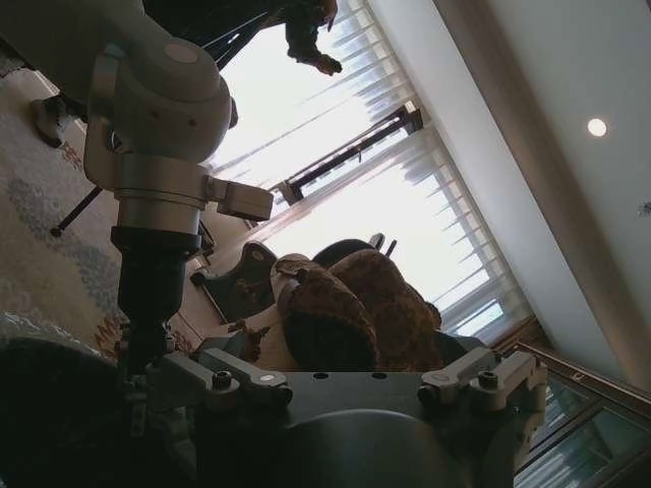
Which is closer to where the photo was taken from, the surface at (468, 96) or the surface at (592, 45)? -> surface at (592, 45)
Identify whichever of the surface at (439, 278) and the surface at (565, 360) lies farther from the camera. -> surface at (439, 278)
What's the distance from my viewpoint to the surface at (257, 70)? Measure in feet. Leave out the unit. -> 10.9
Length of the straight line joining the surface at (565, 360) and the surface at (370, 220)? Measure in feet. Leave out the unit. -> 6.3
